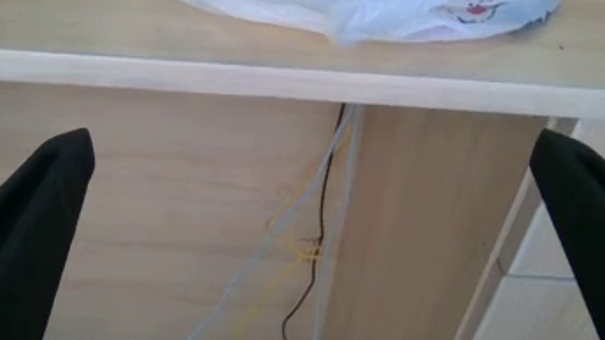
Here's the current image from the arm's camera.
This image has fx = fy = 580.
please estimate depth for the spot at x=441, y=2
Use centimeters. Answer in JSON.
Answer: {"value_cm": 29.0}
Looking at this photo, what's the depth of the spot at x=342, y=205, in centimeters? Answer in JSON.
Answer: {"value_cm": 94.2}
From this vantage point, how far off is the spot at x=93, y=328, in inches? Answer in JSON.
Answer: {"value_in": 46.7}
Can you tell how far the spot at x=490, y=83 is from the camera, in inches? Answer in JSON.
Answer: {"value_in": 12.7}
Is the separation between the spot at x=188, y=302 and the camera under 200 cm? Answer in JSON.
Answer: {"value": true}
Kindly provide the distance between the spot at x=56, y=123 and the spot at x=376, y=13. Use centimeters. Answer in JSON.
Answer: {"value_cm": 73.6}
